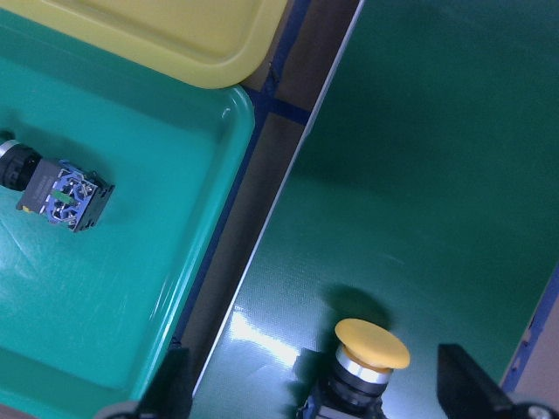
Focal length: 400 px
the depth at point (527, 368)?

11in

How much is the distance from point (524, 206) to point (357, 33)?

5in

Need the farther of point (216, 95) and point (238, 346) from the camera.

point (216, 95)

